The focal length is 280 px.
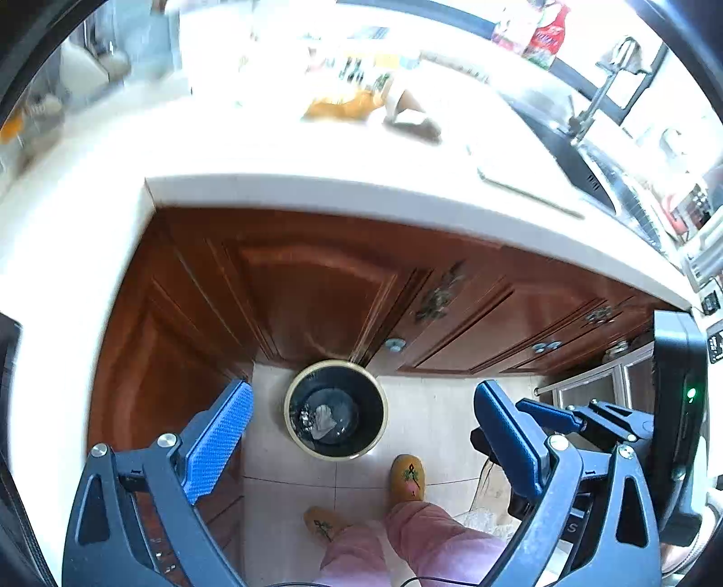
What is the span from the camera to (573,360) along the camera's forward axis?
2.607ft

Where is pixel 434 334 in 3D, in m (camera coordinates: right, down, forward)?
(0.144, 0.056, 0.528)

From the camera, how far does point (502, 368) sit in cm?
81.6

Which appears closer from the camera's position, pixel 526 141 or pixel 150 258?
pixel 150 258

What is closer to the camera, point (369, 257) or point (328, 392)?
point (369, 257)

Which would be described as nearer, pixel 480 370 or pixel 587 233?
pixel 587 233

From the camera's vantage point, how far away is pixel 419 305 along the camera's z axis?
0.381 metres

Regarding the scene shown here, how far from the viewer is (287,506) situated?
0.662 m

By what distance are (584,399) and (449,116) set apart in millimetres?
1071

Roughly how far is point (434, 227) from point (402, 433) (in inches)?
29.88

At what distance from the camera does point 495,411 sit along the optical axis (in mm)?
86

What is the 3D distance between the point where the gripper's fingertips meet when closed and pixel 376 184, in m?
0.146

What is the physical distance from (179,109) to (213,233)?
18.4 cm

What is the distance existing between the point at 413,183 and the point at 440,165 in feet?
0.156

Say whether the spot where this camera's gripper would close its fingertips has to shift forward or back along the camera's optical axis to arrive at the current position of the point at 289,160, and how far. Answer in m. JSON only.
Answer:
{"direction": "forward", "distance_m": 0.064}

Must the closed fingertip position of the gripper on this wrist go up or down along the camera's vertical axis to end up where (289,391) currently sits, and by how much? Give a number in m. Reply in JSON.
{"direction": "down", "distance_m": 0.164}

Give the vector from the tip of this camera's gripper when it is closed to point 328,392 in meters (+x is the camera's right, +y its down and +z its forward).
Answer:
(-0.096, 0.232, 0.699)

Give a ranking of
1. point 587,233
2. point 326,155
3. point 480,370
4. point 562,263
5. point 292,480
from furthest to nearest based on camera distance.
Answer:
point 480,370 > point 292,480 > point 562,263 > point 587,233 > point 326,155

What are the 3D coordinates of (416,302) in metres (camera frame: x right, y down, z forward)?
(0.077, -0.005, 0.374)

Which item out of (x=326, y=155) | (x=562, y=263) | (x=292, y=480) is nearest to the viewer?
(x=326, y=155)

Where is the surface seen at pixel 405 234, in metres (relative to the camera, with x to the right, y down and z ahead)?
(0.043, -0.067, 0.253)

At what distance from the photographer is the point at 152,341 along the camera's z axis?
246 mm

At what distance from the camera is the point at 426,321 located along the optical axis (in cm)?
42.5

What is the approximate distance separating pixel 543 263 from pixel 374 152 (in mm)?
235

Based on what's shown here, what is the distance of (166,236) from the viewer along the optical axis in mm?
240

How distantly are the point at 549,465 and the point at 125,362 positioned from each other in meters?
0.308

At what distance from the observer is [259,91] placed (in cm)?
25.5
